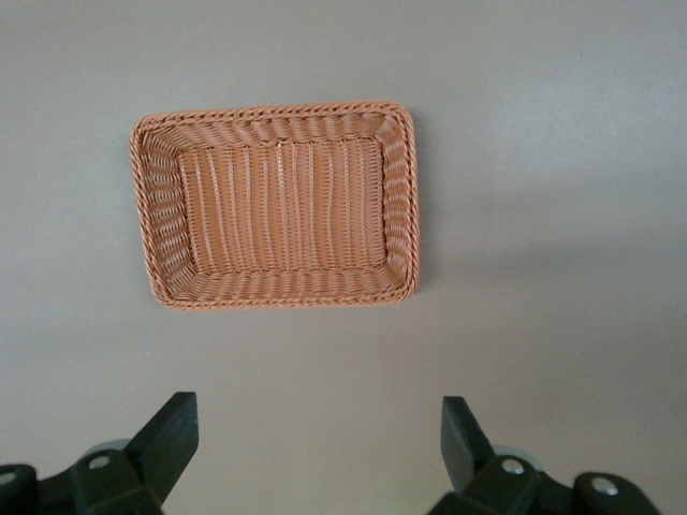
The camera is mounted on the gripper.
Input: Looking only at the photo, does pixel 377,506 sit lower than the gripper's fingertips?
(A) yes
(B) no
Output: A
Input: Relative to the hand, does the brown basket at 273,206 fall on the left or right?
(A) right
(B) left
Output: B
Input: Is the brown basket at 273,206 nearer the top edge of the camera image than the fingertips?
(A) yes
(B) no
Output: A
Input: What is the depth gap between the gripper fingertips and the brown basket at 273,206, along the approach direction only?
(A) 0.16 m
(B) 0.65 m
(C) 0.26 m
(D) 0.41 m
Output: D
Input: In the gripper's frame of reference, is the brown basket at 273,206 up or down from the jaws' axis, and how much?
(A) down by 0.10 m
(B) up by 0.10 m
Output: B
